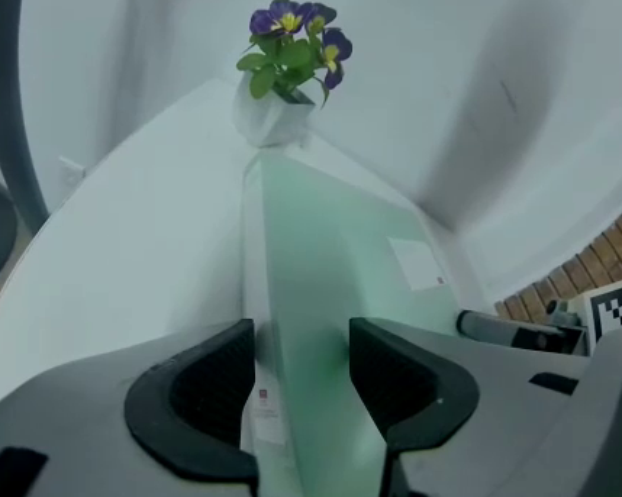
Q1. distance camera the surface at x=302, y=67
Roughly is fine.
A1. Approx. 14 cm

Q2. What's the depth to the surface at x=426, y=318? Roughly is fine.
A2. Approx. 15 cm

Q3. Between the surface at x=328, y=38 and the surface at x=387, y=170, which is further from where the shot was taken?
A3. The surface at x=387, y=170

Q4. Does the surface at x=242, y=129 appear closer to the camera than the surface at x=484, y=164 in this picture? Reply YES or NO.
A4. YES

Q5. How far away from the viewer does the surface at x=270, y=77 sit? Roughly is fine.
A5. Approx. 14 cm

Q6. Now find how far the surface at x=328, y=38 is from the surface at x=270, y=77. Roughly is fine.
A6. Approx. 6 cm

